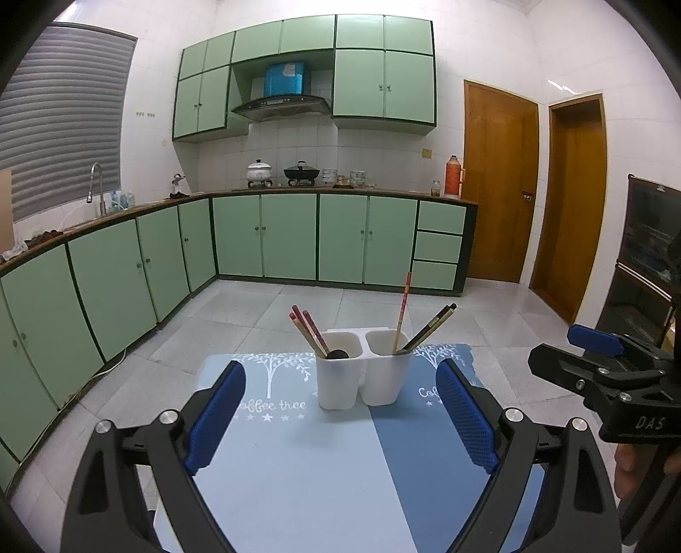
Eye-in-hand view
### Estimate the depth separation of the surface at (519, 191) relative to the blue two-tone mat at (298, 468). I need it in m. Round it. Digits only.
1.8

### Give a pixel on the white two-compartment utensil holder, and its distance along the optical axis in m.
(362, 374), 0.4 m

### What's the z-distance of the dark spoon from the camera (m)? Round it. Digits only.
0.4

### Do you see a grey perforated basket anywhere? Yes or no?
No.

